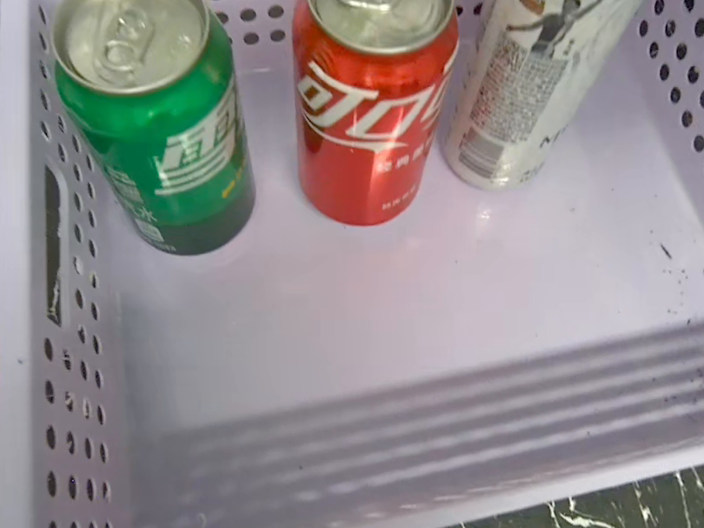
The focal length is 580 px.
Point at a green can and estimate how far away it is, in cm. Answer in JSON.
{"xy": [147, 72], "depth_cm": 19.7}
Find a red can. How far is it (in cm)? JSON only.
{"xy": [373, 10], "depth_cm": 21.0}
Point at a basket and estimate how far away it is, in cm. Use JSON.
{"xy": [326, 387], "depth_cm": 27.6}
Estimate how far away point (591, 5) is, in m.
0.204
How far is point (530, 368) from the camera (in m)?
0.284
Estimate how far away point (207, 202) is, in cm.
25.3
